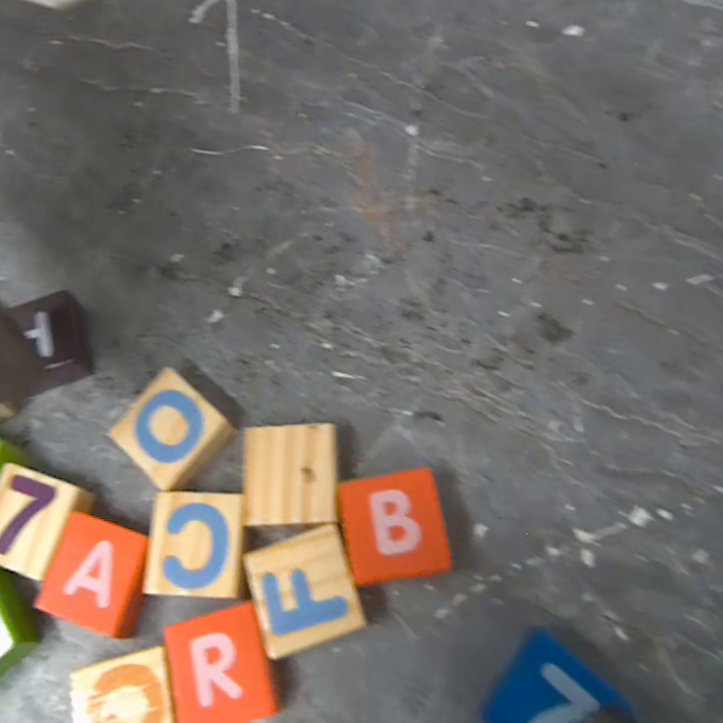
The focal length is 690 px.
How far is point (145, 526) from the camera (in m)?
0.238
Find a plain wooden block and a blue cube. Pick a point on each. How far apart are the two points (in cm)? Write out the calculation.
Plain wooden block: at (287, 452), depth ≈ 22.5 cm
Blue cube: at (549, 692), depth ≈ 18.8 cm
Difference across the image ≈ 9.1 cm
Depth difference = 22.5 - 18.8 = 3.7 cm
Distance = √(difference across the image² + depth difference²) = √(9.1² + 3.7²) = 9.8 cm
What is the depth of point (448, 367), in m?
0.241
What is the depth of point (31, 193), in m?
0.298
